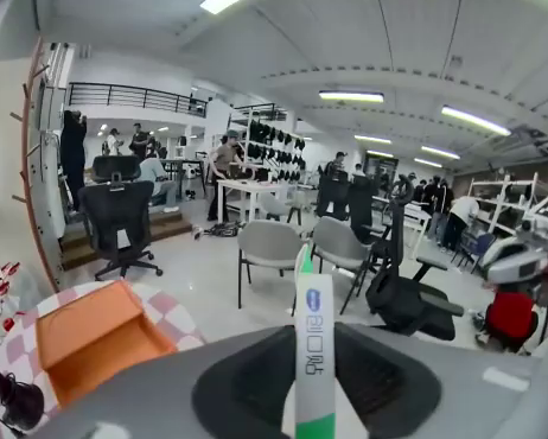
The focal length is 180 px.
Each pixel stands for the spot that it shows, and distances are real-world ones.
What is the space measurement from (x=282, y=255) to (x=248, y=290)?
65.5 centimetres

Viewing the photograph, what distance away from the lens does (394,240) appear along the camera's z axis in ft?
2.410

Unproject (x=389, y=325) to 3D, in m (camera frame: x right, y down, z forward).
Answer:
(0.807, 0.758, 0.969)

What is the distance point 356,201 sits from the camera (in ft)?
5.833

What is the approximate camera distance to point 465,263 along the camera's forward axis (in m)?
2.174

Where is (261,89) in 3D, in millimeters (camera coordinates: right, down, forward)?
(-357, -2850, 3567)

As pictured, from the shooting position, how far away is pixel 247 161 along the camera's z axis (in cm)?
323.7

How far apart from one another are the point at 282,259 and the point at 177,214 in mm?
2306

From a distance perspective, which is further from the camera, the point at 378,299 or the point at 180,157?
the point at 180,157

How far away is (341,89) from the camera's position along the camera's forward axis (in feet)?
9.599

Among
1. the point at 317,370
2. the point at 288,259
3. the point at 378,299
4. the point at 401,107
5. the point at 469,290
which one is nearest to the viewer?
the point at 317,370

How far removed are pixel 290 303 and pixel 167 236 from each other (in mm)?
1963

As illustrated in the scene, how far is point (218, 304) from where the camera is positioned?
1.330 metres

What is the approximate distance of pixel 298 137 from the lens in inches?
161.28

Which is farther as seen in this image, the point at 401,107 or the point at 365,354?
the point at 401,107

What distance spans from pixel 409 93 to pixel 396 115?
42.91 inches

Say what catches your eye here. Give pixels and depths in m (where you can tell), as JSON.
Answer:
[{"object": "package", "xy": [313, 366], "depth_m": 0.085}, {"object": "container", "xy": [103, 336]}]

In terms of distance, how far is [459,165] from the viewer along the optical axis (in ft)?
11.034
